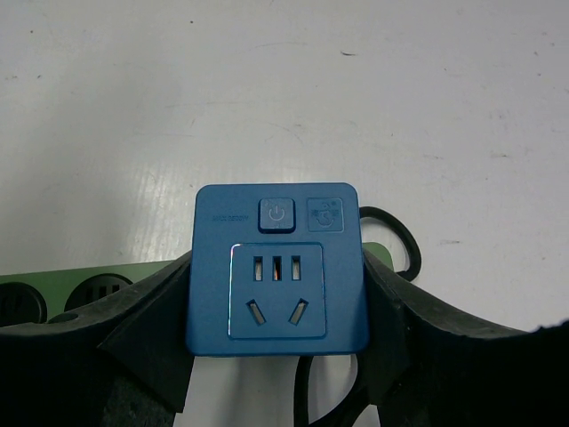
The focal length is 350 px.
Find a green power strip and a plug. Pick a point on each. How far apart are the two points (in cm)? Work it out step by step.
Green power strip: at (38, 294), depth ≈ 16.4 cm
Plug: at (277, 288), depth ≈ 10.9 cm
Offset across the image ≈ 11.7 cm
Depth offset = 16.4 − 10.9 = 5.5 cm
Total distance = √(offset across the image² + depth offset²) = √(11.7² + 5.5²) = 12.9 cm
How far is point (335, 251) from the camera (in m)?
0.11
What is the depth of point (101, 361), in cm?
6.7
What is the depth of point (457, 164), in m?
0.24
